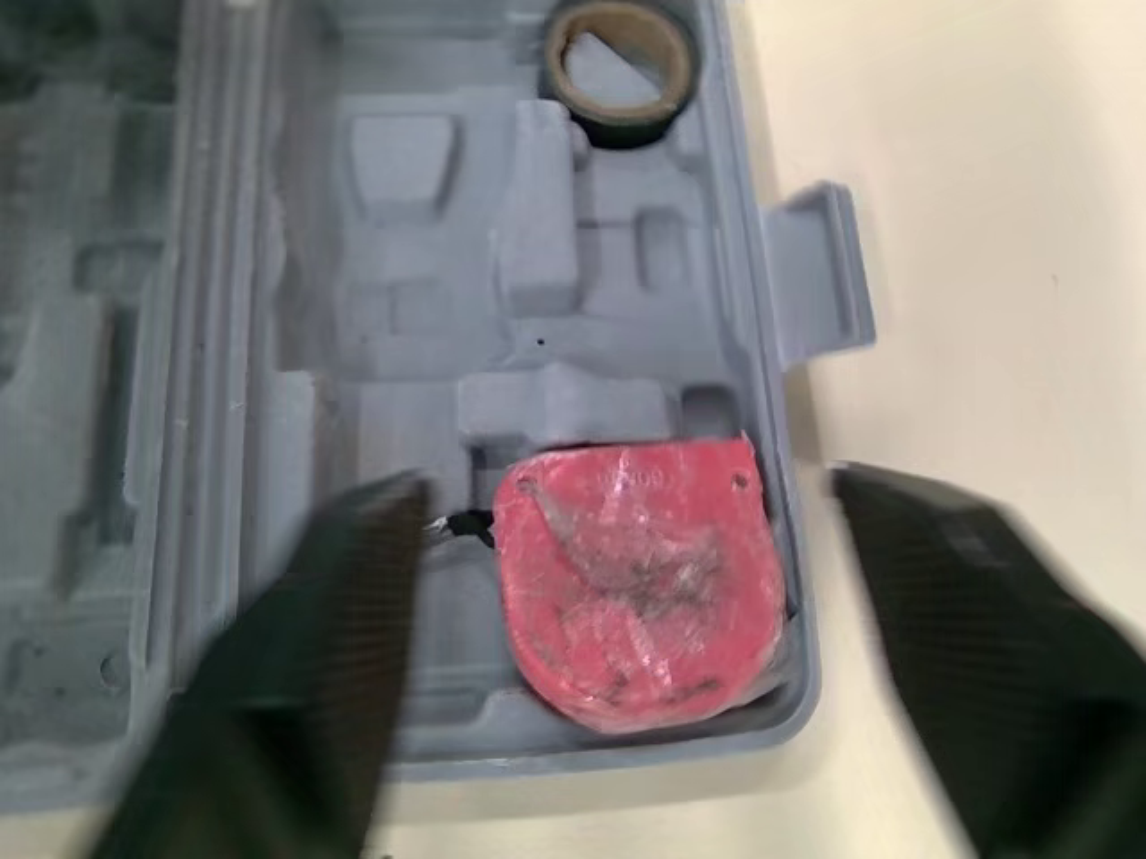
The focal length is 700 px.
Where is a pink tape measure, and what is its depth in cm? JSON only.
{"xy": [636, 582], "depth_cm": 14.0}
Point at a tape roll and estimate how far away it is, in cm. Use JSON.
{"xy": [618, 61], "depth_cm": 18.5}
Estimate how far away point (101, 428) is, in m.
0.150
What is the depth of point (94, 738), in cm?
13.2
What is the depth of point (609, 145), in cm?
18.1
